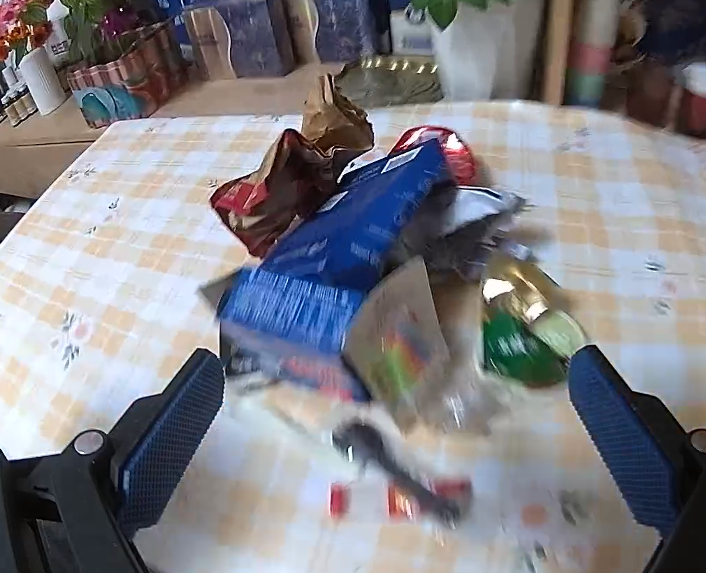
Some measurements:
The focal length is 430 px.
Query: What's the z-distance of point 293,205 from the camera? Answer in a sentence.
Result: In camera coordinates, point 293,205 has a depth of 34.8 cm.
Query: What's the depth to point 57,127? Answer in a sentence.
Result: Measured from the camera, point 57,127 is 88.0 cm away.
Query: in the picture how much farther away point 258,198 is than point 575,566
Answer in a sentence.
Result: The distance from the camera to point 258,198 exceeds that to point 575,566 by 11.0 cm.
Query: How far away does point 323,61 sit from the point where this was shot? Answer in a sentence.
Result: The distance between the camera and point 323,61 comes out to 75.8 cm.
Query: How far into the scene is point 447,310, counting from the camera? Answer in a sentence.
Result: Point 447,310 appears at a camera distance of 33.8 cm.
